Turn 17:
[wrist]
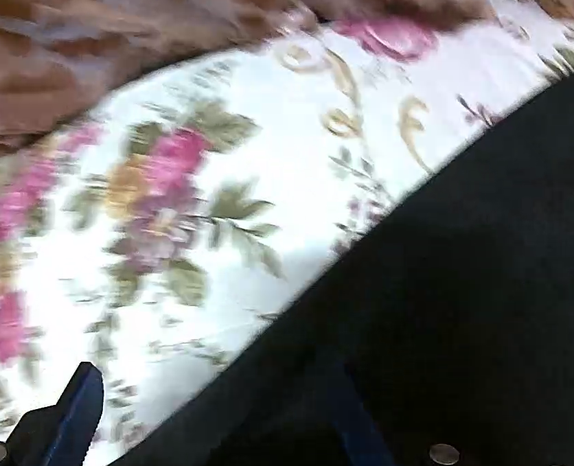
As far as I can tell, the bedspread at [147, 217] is 171 millimeters from the camera.
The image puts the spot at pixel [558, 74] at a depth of 160 millimeters.
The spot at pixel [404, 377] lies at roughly 129 millimeters from the camera.
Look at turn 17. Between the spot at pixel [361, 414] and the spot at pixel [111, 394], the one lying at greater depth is the spot at pixel [111, 394].
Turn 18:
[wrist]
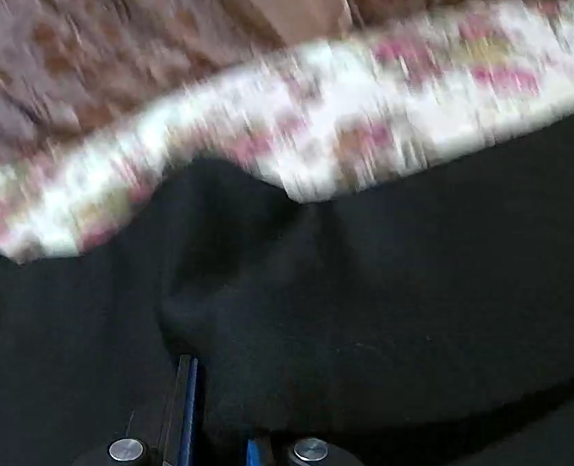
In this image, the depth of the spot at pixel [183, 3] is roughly 478 millimeters.
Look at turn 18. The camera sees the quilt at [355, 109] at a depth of 348 millimeters.
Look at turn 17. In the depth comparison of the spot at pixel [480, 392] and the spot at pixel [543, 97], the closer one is the spot at pixel [480, 392].
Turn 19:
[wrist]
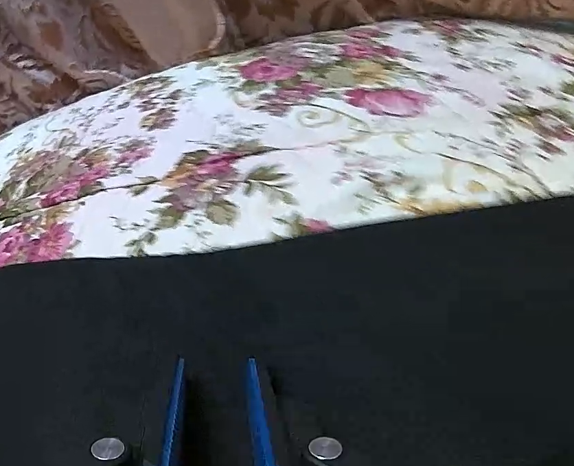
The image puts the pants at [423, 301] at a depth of 138 millimeters.
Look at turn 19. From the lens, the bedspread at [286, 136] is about 286 millimeters away.
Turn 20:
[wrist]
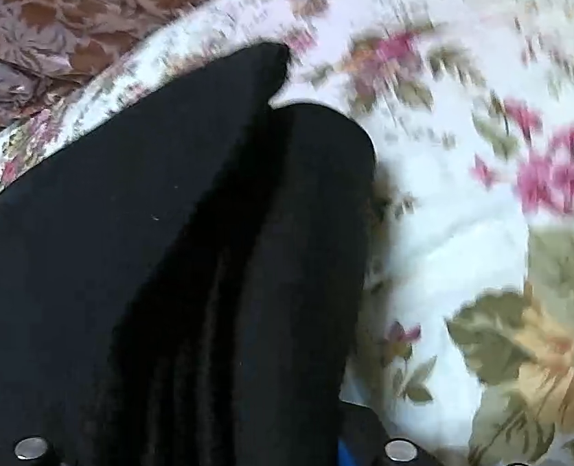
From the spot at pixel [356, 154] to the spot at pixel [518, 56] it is 124 millimeters.
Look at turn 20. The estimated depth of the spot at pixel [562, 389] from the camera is 101 millimeters.
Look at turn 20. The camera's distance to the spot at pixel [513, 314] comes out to 125 millimeters.
